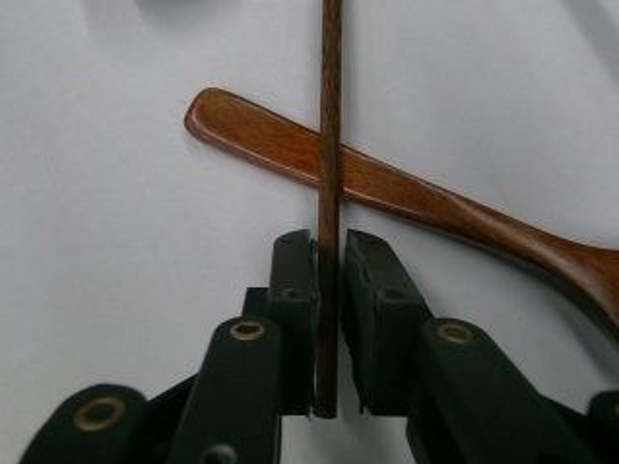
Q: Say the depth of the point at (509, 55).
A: 0.123 m
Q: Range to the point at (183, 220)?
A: 0.117 m
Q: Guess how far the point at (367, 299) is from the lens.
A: 0.075 m
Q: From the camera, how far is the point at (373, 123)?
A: 0.121 m
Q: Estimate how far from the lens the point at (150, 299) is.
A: 0.112 m
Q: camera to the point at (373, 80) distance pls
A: 0.124 m
